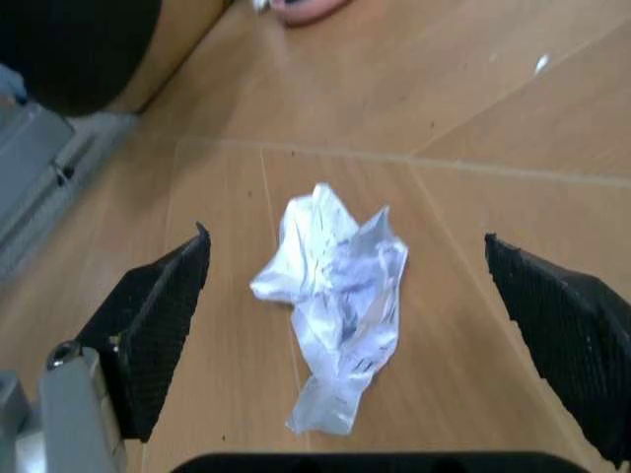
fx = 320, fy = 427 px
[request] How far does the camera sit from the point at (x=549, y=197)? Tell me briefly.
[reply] Around 0.231 metres.
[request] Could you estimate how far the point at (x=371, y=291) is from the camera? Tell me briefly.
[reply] Looks like 0.224 metres.
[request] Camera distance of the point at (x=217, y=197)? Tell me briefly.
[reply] The camera is 0.403 metres from the point at (x=217, y=197).
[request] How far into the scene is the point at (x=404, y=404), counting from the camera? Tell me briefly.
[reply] The depth is 0.206 metres.
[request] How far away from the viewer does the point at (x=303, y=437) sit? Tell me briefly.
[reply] The depth is 0.222 metres.
